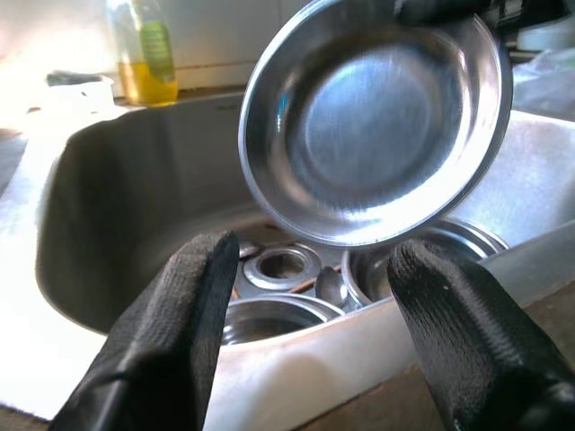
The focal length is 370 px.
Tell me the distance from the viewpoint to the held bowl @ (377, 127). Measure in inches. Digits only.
10.6
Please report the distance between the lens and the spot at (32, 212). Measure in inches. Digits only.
8.3
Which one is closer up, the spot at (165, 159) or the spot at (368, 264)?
spot at (368, 264)
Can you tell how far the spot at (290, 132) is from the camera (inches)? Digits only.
11.5
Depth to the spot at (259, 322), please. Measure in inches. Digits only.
13.1
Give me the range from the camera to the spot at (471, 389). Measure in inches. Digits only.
2.6
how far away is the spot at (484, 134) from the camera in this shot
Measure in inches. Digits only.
8.8
